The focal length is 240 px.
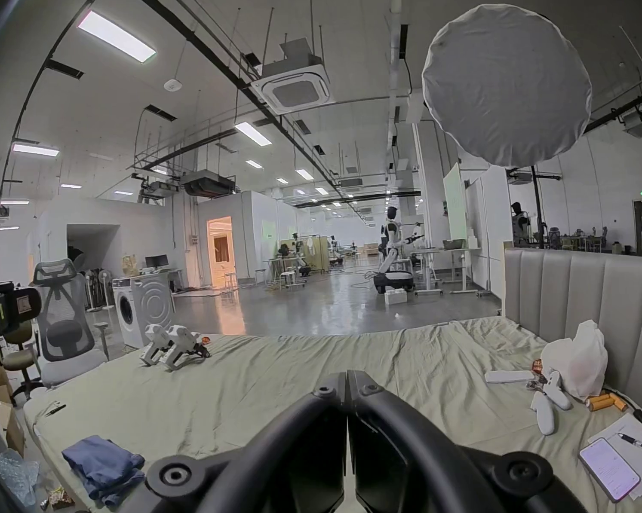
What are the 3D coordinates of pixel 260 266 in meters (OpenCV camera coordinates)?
(-1.895, 0.291, 7.553)

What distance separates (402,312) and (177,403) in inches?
112.36

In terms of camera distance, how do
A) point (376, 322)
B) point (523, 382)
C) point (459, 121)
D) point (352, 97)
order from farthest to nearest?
point (352, 97) → point (376, 322) → point (459, 121) → point (523, 382)

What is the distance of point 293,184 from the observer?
8.407 meters

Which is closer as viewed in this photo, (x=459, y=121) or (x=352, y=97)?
(x=459, y=121)

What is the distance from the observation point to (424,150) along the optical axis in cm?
561.2

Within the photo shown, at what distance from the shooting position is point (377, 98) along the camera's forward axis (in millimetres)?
5838

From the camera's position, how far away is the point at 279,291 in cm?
599.4

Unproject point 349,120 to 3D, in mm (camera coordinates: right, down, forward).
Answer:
(814, -4357, 7028)

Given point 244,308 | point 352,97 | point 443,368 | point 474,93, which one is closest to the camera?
point 443,368

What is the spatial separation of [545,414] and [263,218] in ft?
26.738

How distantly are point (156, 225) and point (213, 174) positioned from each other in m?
2.676

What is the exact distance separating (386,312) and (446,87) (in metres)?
2.799

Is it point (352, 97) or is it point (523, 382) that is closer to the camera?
point (523, 382)

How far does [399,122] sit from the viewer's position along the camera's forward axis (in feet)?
21.116

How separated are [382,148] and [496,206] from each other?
6427 mm

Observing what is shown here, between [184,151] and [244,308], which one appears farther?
[184,151]

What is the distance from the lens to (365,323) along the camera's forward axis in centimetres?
287.7

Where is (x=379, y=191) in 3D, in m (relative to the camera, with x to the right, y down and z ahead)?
(1.902, -2.179, 7.769)

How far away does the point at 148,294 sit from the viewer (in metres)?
2.398

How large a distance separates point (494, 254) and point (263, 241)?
661.0cm

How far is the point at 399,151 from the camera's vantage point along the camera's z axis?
23.380 ft

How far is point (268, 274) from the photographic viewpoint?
764.2 cm
